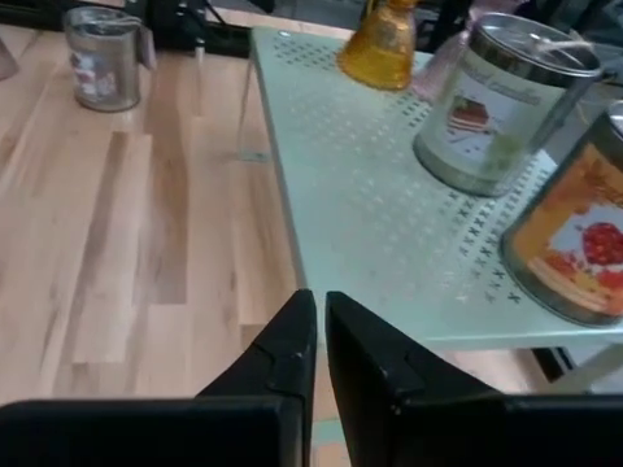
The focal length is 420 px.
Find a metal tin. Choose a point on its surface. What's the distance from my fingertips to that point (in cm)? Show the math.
Where the fingertips would meet: pixel (326, 305), depth ≈ 10.9 cm
Metal tin: pixel (518, 83), depth ≈ 22.6 cm
Ahead = object depth - fingertip depth = 22.6 - 10.9 = 11.7 cm
Right of the fingertips ≈ 11.5 cm
Down from the fingertips ≈ -10.0 cm
Total distance = sqrt(ahead^2 + right^2 + down^2) = sqrt(11.7^2 + 11.5^2 + (-10.0)^2) = 19.2 cm
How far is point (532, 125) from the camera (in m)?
0.239
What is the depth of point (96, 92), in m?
0.477
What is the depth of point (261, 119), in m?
0.555
